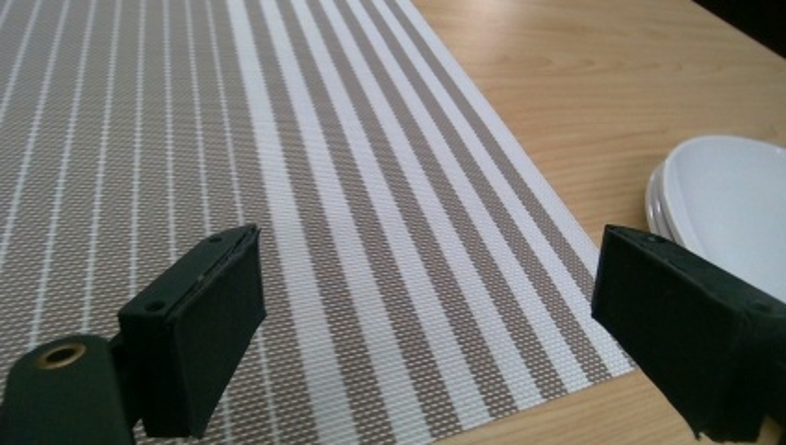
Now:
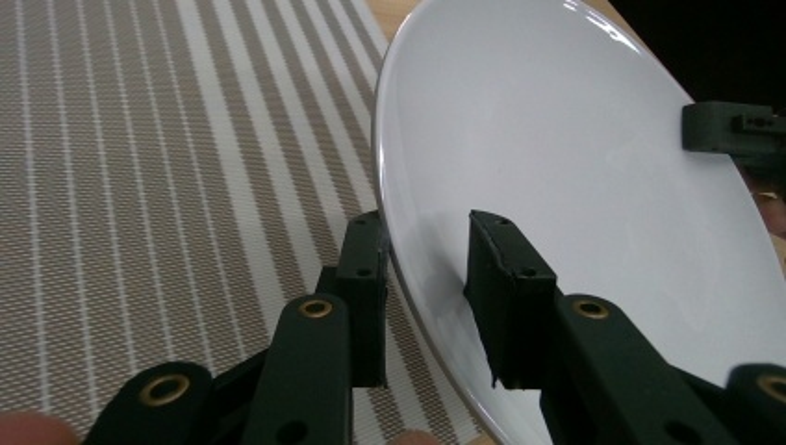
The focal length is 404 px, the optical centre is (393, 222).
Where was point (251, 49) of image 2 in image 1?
[299, 32]
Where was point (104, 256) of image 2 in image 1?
[134, 186]
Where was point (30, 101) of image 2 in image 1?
[96, 67]
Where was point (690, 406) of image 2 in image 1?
on the gripper
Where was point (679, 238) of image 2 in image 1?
out of view
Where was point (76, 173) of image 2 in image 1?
[123, 120]
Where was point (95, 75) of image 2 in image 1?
[154, 50]
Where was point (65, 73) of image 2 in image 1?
[129, 49]
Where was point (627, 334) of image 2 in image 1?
on the gripper
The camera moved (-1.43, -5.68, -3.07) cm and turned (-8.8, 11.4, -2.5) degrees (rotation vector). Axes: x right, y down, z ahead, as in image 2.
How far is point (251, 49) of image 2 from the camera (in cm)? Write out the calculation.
Match in image 1: (299, 32)
Lens distortion: small
Without the rotation = (299, 32) rotated by (8.8, -11.4, 2.5) degrees = (206, -75)
Disparity in y = -75 - 49 = -124 px
Pixels from centre = -75 - 222 = -297 px
Depth = (focal length * move down - pixels from centre * move ahead) / disparity = (404 * (-5.68) - (-297) * (-3.07)) / (-124) = (-2294.72 - 911.79) / (-124) = -3206.51 / (-124) = 25.9 cm
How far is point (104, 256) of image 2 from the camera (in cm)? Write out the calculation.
Match in image 1: (134, 186)
Lens distortion: small
Without the rotation = (134, 186) rotated by (8.8, -11.4, 2.5) degrees = (-6, 94)
Disparity in y = 94 - 256 = -162 px
Pixels from centre = 94 - 222 = -128 px
Depth = (focal length * move down - pixels from centre * move ahead) / disparity = (404 * (-5.68) - (-128) * (-3.07)) / (-162) = (-2294.72 - 392.96) / (-162) = -2687.68 / (-162) = 16.6 cm
